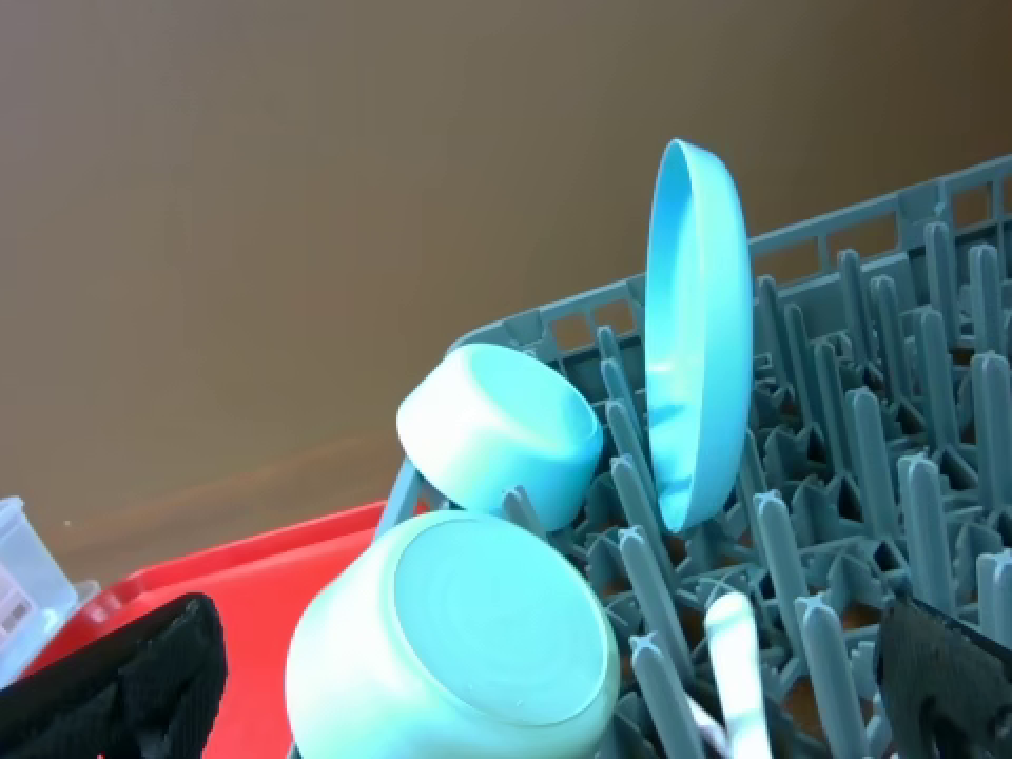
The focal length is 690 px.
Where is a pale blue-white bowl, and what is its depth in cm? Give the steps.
Position in the image: (690, 464)
Edges: (698, 148), (698, 521)
Apparent size = 521 − 148 = 373 px
Actual size ≈ 15.3 cm
Depth = focal length × actual size ÷ apparent size = 690 × 15.3 ÷ 373 = 28.3 cm
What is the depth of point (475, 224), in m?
0.583
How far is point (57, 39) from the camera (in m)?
0.533
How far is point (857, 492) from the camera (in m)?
0.345
